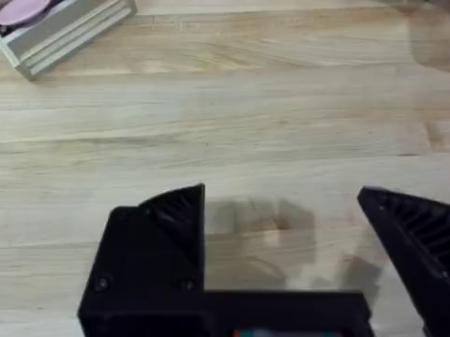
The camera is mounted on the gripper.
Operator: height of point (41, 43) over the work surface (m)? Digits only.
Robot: 0.023
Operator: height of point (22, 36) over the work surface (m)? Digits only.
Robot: 0.041
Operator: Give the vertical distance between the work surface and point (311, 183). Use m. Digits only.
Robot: 0.000
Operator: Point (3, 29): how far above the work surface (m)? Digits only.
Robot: 0.042
